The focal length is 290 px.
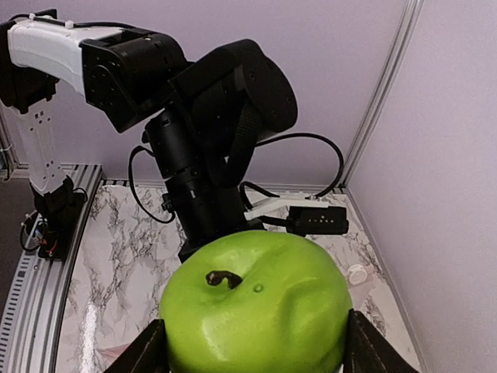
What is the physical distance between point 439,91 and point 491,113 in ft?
0.49

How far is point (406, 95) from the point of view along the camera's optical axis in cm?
61.6

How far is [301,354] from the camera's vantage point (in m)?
0.07

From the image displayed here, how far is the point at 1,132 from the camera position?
0.58m

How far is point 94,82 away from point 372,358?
0.24m

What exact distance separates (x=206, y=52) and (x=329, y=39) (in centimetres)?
29.5

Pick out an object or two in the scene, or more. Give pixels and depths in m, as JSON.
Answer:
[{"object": "apple", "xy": [255, 315], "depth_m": 0.073}]

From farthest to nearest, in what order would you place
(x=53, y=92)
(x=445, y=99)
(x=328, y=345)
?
(x=445, y=99) > (x=53, y=92) > (x=328, y=345)

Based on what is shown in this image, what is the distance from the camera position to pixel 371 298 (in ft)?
1.86

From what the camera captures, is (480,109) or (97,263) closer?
(480,109)

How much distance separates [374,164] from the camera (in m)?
0.75

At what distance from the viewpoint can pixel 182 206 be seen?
21.9 cm

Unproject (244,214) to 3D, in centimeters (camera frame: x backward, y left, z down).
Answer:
(-23.4, 0.3, 2.3)

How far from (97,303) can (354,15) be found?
834mm

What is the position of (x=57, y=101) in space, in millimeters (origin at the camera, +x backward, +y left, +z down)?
(-604, 493, -221)

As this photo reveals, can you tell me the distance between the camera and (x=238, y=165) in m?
0.20

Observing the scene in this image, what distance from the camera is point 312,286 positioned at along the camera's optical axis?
0.08 m

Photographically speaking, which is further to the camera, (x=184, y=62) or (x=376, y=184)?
(x=376, y=184)
